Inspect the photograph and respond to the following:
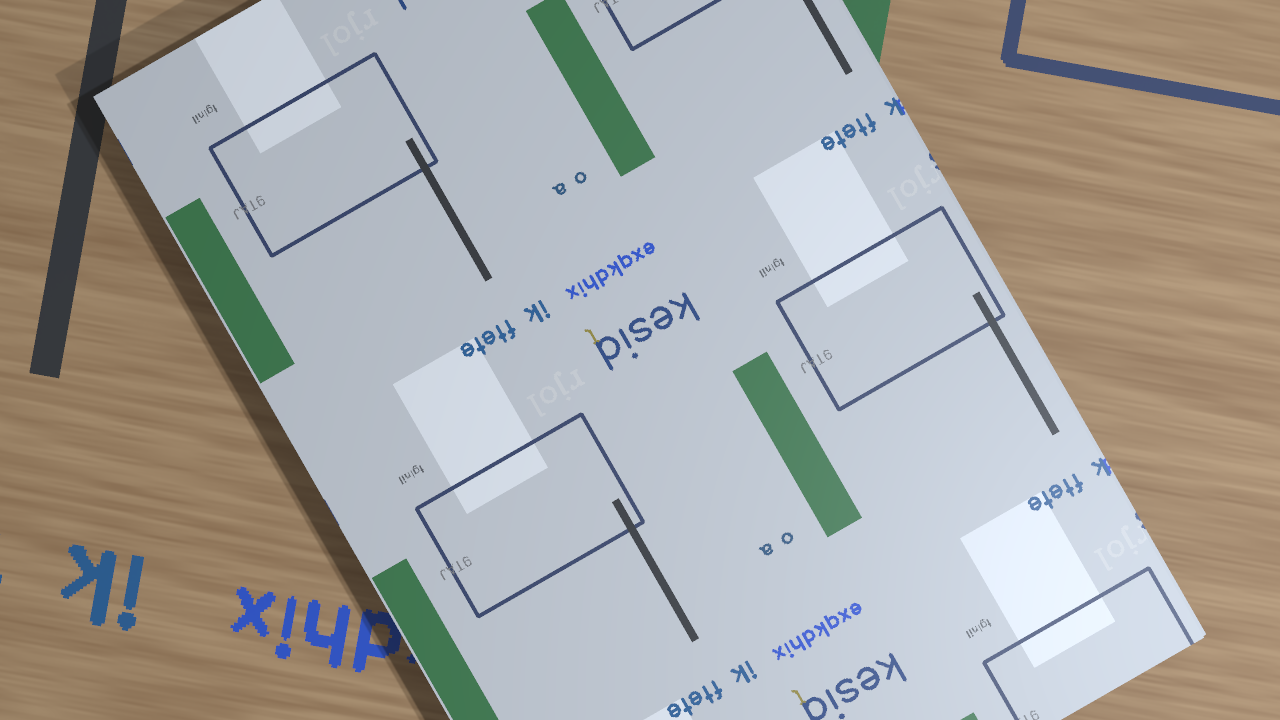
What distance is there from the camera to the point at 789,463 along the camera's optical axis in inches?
11.81

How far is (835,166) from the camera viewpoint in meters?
0.300

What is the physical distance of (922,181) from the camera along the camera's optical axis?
300mm

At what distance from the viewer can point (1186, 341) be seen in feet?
1.065

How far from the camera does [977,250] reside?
300 millimetres

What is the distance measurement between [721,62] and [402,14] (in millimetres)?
70

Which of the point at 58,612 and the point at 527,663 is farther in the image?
the point at 58,612

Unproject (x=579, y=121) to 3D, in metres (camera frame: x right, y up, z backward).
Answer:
(-0.013, 0.051, -0.300)

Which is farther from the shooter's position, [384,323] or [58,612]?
[58,612]

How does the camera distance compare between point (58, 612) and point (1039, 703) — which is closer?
point (1039, 703)

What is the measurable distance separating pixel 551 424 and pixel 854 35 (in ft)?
0.349

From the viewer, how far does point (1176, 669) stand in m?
0.325

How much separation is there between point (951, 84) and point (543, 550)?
14.3 centimetres

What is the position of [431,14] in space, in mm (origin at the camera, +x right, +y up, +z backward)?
(-45, 75, -300)

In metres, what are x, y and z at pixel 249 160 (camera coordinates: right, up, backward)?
(-0.084, 0.043, -0.300)

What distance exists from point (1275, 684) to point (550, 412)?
18.1 centimetres

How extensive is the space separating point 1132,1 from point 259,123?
201 millimetres

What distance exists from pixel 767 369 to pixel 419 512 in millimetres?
81

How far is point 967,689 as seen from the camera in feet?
0.984

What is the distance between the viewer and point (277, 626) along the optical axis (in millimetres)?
325

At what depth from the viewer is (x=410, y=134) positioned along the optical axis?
300mm
